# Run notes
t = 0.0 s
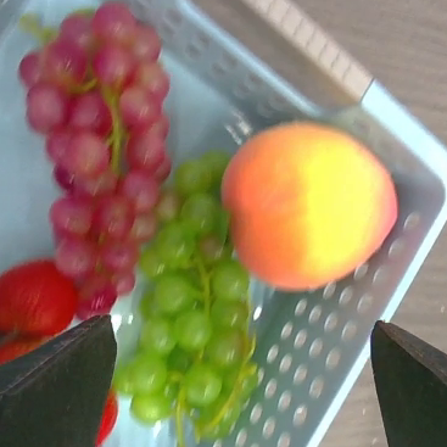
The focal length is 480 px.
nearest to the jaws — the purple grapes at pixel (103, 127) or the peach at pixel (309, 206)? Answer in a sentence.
The jaws are nearer to one of the purple grapes at pixel (103, 127) and the peach at pixel (309, 206), namely the peach.
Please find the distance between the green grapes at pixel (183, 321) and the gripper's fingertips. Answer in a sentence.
Measured at the fingertips, my distance to the green grapes at pixel (183, 321) is 8.0 cm.
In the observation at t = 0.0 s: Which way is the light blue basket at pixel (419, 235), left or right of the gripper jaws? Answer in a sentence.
With the gripper as reference, the light blue basket at pixel (419, 235) sits to the right.
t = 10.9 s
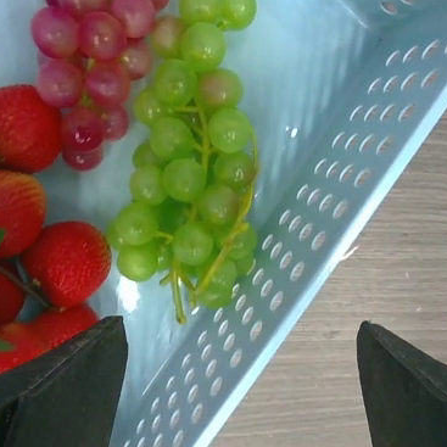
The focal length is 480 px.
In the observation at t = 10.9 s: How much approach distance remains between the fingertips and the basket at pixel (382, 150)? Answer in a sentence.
The basket at pixel (382, 150) lies ahead of the gripper tips, along the gripper axis, by 6.9 cm.
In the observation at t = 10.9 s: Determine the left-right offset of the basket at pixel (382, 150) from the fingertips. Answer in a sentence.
The side offset from the fingertips to the basket at pixel (382, 150) works out to 5.3 cm to the right.
